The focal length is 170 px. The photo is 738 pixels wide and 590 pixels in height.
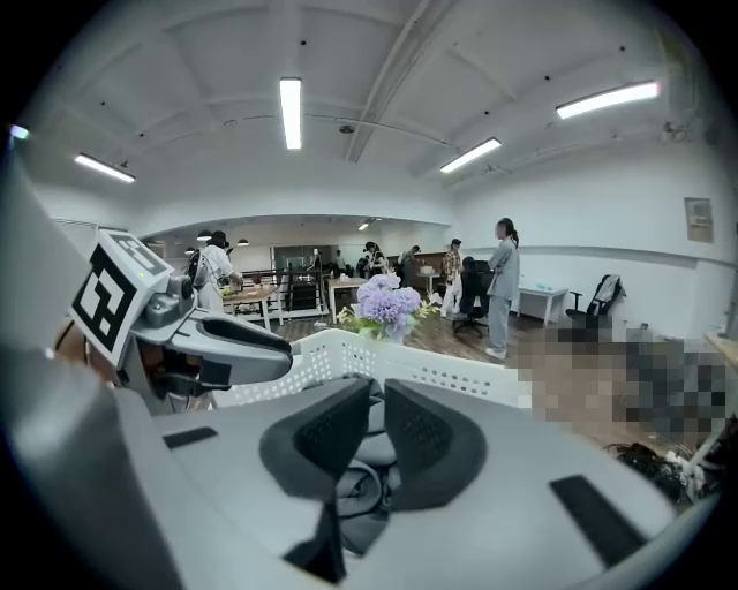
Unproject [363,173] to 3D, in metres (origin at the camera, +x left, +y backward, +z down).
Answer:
(0.261, -3.470, -2.722)

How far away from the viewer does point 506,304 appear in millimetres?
1713

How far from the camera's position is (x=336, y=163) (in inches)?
126.92

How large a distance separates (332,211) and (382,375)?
12.330ft

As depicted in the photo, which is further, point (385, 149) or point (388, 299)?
point (385, 149)

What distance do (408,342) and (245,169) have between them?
15.001 feet

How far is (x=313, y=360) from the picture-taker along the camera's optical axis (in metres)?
0.323

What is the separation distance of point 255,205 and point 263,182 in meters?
0.512

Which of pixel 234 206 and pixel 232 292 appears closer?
pixel 232 292

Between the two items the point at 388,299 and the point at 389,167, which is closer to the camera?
the point at 388,299

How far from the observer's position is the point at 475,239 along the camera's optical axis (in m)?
3.976

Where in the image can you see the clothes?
(363,490)

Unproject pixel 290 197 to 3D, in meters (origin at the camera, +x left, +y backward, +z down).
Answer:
(1.753, -3.091, -1.970)

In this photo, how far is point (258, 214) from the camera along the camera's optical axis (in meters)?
2.956

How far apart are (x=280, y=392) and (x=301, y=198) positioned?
3859mm

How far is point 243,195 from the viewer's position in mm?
2762

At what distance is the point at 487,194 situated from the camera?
3.383 meters

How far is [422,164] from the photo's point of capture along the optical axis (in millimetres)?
3456
